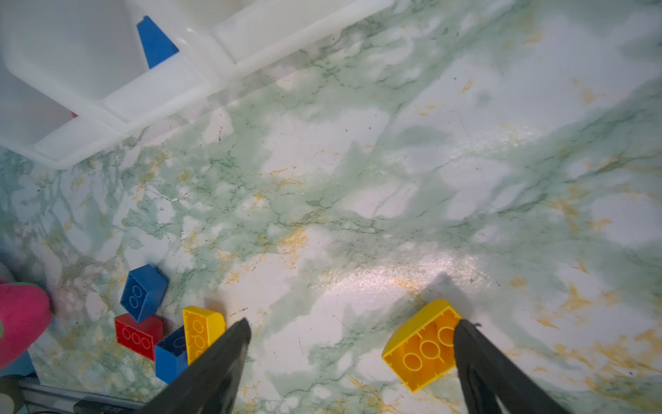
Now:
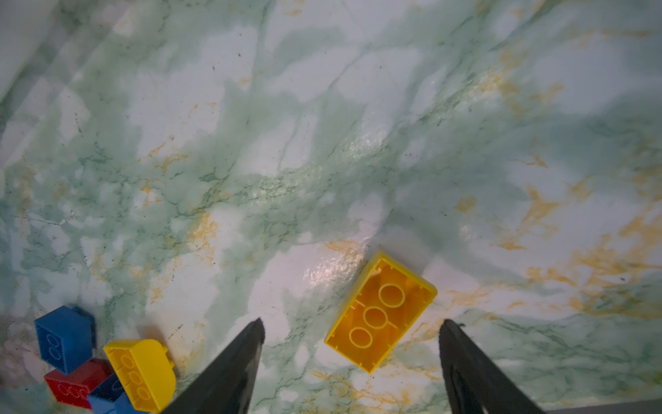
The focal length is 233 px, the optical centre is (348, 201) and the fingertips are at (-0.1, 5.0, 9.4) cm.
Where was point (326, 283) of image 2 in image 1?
[385, 309]
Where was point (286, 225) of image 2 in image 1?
[366, 256]
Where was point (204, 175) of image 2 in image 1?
[311, 200]
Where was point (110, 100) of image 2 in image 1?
[253, 127]
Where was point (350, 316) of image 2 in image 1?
[409, 342]
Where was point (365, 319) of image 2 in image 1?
[421, 348]
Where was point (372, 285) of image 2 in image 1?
[433, 324]
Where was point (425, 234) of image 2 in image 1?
[480, 294]
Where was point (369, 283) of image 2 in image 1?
[432, 322]
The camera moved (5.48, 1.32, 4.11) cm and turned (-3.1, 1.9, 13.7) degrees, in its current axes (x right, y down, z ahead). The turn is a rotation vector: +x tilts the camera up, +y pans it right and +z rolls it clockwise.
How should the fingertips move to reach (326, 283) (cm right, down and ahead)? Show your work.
In image 1: (385, 309)
Lens distortion: small
With the camera's turn undone = (385, 309) rotated by (3.1, -1.9, -13.7) degrees = (399, 283)
Parallax in x = 399 − 326 = 73 px
Pixels from centre = 399 − 348 = 51 px
Depth = (focal length × move right − pixels from centre × move ahead) / parallax = (233 × 5.48 − 51 × 4.11) / 73 = (1276.84 − 209.61) / 73 = 1067.23 / 73 = 14.6 cm
Right of the camera ≈ -1.4 cm
Down from the camera ≈ 4.9 cm
From the fingertips = (right, down, depth) − fingertips = (-1.4, 4.9, 14.6) − (-0.1, 5.0, 9.4) = (-1.3, -0.1, 5.2) cm
Between the fingers? no
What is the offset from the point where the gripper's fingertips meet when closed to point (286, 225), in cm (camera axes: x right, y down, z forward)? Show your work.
In image 1: (366, 256)
Lens distortion: small
With the camera's turn undone = (366, 256) rotated by (3.1, -1.9, -13.7) degrees = (369, 238)
Parallax in x = 369 − 286 = 83 px
Pixels from centre = 369 − 348 = 21 px
Depth = (focal length × move right − pixels from centre × move ahead) / parallax = (233 × 5.48 − 21 × 4.11) / 83 = (1276.84 − 86.31) / 83 = 1190.53 / 83 = 14.3 cm
Right of the camera = (x − centre x) × depth / focal length = (286 − 348) × 14.3 / 233 = -3.8 cm
Down from the camera = (y − centre y) × depth / focal length = (225 − 201) × 14.3 / 233 = 1.5 cm
From the fingertips = (right, down, depth) − fingertips = (-3.8, 1.5, 14.3) − (-0.1, 5.0, 9.4) = (-3.7, -3.5, 4.9) cm
Between the fingers? no
